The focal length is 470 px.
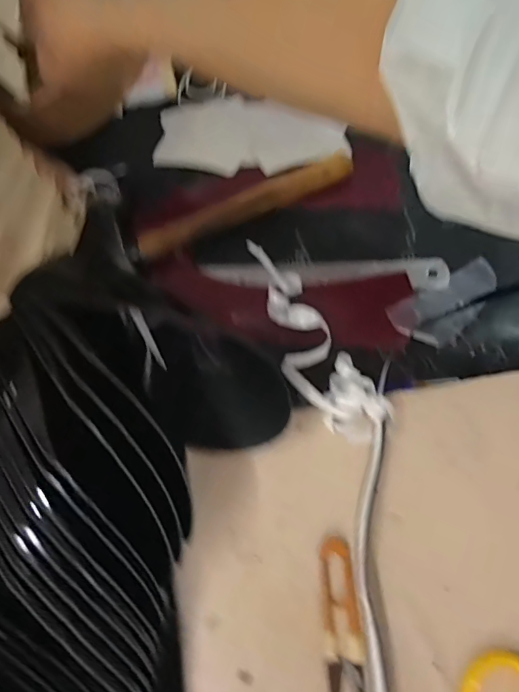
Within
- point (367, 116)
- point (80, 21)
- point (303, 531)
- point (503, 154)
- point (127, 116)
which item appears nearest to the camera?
point (503, 154)

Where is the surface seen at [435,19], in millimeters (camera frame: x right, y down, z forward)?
(75, -139, 202)

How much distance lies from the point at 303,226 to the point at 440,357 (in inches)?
6.51

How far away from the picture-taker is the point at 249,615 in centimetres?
31.7

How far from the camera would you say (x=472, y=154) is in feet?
0.727

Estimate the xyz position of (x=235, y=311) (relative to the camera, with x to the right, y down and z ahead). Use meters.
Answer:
(-0.020, -0.029, 0.402)

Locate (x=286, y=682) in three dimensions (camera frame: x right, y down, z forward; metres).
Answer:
(0.017, 0.216, 0.303)

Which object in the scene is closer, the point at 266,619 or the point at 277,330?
the point at 266,619

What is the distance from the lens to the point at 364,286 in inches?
16.13

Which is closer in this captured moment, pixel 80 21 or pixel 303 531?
pixel 303 531

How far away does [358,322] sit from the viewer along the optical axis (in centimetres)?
40.2

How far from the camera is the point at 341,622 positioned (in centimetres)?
30.9

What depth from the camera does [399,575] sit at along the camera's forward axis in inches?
12.41

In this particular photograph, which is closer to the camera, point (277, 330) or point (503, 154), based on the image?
point (503, 154)

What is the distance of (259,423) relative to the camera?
337mm

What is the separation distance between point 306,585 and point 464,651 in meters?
0.105

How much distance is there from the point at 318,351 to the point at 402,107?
0.655 feet

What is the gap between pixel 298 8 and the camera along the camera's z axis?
284 millimetres

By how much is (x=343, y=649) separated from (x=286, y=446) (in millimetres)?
132

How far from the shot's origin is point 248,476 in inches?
13.37

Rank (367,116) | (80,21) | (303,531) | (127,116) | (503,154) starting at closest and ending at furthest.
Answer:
(503,154), (367,116), (303,531), (80,21), (127,116)

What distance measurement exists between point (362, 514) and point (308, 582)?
0.192ft

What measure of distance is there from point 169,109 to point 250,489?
39.1cm
